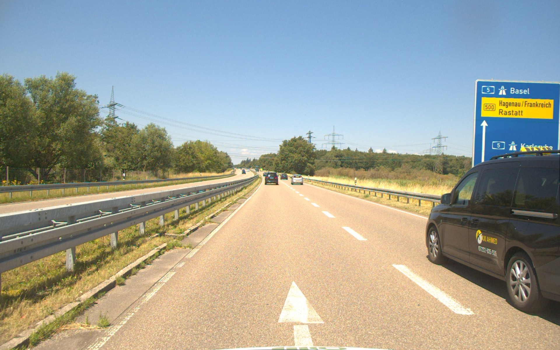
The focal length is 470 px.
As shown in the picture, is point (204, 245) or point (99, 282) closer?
point (99, 282)

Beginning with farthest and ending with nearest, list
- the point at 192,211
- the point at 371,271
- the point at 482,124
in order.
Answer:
the point at 482,124 → the point at 192,211 → the point at 371,271

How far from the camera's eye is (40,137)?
4307 cm

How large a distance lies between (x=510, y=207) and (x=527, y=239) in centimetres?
54

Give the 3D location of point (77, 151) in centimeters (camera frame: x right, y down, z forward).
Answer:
(-2165, -205, 4915)

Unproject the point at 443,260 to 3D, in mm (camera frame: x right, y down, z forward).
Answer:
(2867, 1507, 8483)

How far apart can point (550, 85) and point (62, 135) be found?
45351 mm

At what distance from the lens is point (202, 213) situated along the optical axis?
53.4ft

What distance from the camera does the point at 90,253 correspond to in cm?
810

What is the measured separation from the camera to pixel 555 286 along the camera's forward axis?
196 inches

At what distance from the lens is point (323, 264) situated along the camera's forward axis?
799 cm

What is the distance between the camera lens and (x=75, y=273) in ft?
21.9

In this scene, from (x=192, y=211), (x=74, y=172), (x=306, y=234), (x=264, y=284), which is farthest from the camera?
(x=74, y=172)

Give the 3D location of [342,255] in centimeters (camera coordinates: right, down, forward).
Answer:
(108, 149, 879)

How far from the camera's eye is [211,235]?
1147 centimetres

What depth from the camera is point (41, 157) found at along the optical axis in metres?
52.7

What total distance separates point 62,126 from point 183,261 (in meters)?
45.0

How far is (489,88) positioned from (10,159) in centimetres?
3886

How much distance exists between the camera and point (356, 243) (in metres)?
10.4

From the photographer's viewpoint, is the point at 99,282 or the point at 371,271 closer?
the point at 99,282

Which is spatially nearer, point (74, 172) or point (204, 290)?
point (204, 290)

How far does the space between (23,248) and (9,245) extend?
0.40 metres

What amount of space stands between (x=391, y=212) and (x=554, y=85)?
7828 millimetres
